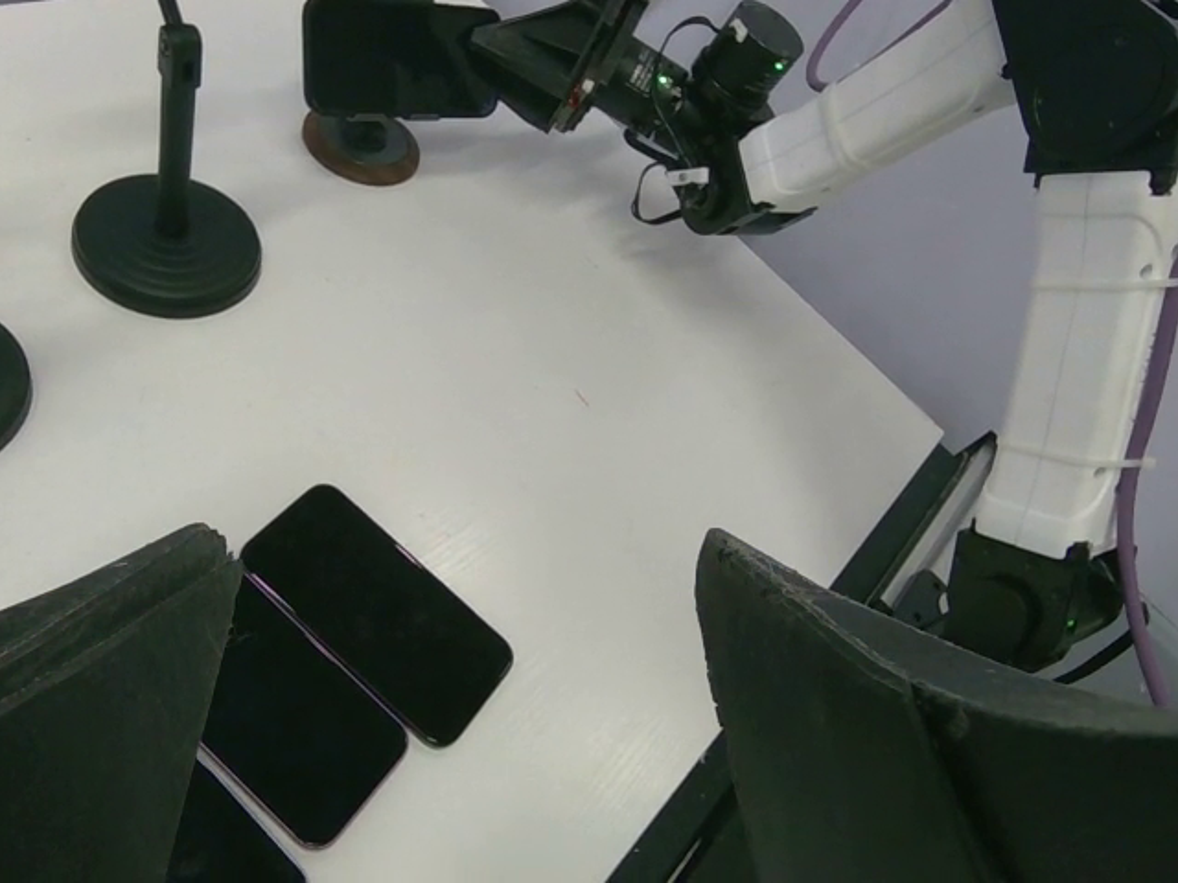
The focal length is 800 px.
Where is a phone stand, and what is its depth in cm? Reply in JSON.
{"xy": [363, 148], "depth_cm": 61.4}
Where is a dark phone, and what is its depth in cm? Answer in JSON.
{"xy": [385, 46], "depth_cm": 54.3}
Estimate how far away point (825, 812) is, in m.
0.088
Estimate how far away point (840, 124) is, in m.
0.490
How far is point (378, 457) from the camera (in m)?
0.480
